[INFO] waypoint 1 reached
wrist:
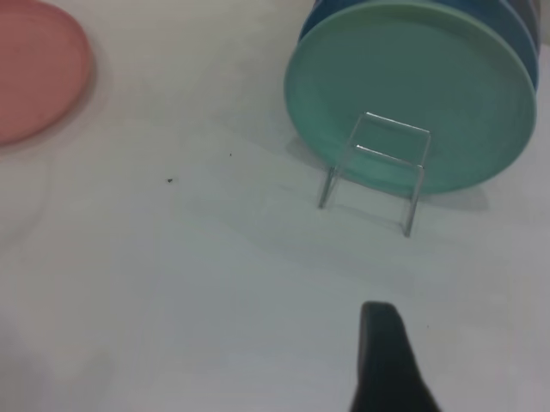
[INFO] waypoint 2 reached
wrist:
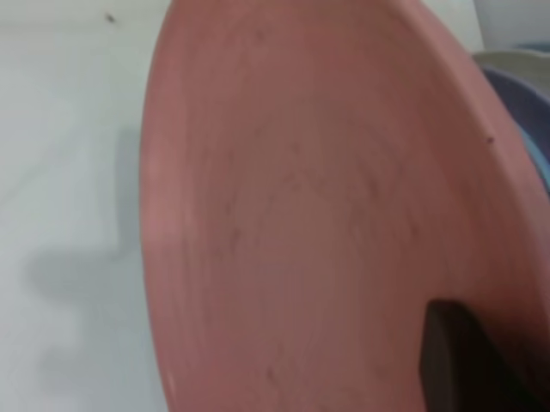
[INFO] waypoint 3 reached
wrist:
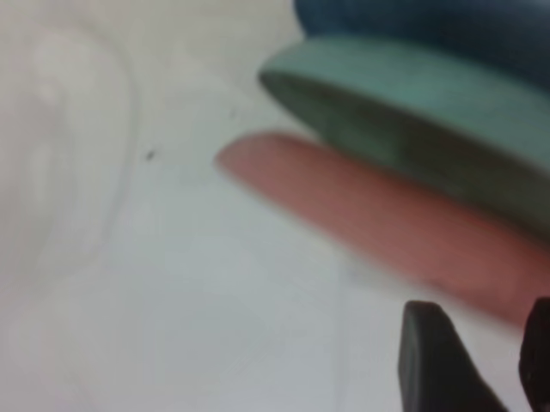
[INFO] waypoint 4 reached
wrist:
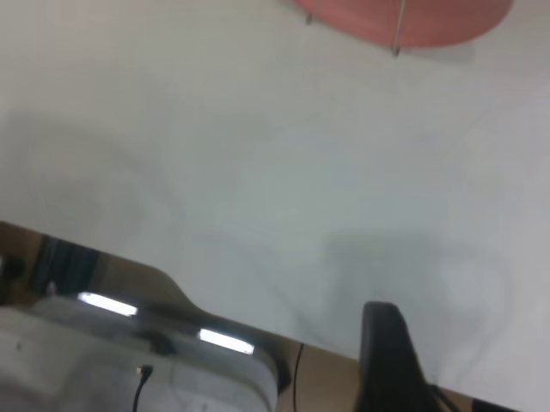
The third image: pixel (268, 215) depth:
36.6 cm.
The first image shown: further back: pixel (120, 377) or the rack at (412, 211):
The rack at (412, 211).
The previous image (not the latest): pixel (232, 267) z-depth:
37.2 cm.
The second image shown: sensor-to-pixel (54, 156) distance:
34.4 cm.
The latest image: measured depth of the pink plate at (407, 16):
46.0 cm.
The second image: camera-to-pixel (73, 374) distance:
33.9 cm.
